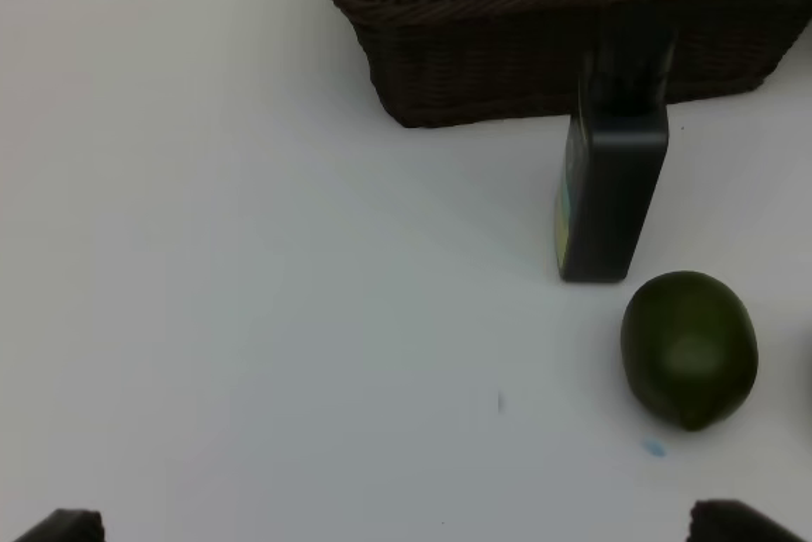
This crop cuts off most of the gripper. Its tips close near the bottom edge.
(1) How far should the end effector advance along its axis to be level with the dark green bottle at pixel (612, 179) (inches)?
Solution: 10.8 in
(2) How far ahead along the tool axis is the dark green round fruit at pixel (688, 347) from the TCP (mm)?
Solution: 233 mm
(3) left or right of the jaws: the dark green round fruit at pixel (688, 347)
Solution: right
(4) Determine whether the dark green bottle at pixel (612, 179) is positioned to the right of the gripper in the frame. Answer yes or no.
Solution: yes
